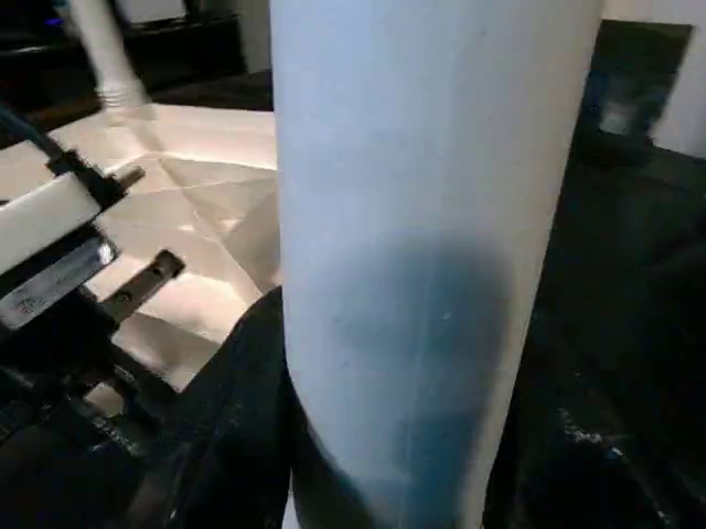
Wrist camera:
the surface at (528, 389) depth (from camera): 6.8 centimetres
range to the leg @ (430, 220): 4.9 centimetres
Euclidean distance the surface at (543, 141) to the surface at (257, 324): 5.5 centimetres
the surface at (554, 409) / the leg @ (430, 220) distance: 3.5 centimetres
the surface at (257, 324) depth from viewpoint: 7.9 centimetres
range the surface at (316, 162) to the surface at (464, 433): 4.5 centimetres
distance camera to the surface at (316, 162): 5.2 centimetres
